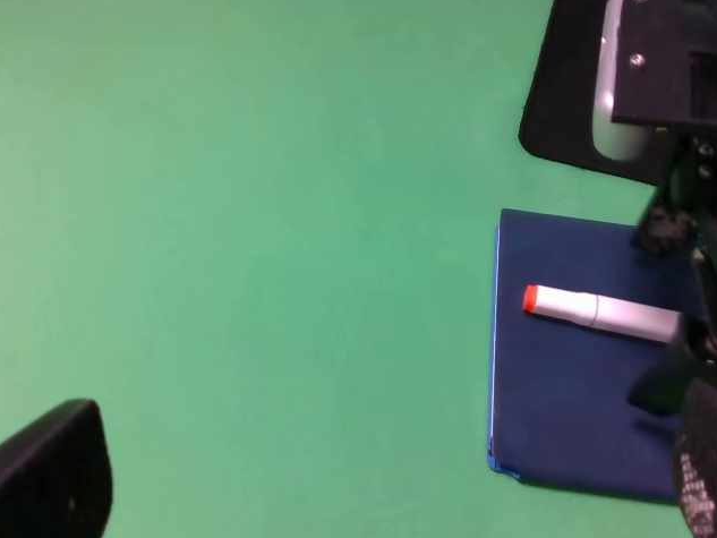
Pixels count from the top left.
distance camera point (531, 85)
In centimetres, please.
49.7 centimetres from the camera.

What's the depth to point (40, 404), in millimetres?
Close to 364 millimetres.

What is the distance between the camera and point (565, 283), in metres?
0.399 metres.

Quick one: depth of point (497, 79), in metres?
I'd estimate 0.500 metres.

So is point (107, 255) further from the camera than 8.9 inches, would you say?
yes

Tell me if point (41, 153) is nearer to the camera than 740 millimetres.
yes

